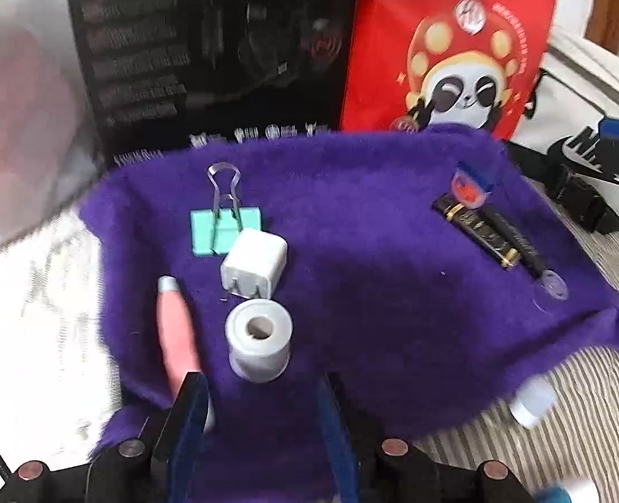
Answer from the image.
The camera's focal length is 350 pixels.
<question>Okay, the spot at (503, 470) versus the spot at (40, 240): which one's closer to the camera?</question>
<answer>That's the spot at (503, 470).</answer>
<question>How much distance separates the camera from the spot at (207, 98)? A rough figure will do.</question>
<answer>Approximately 24 centimetres.</answer>
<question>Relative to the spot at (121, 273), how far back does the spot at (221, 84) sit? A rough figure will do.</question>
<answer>Around 8 centimetres deeper.</answer>
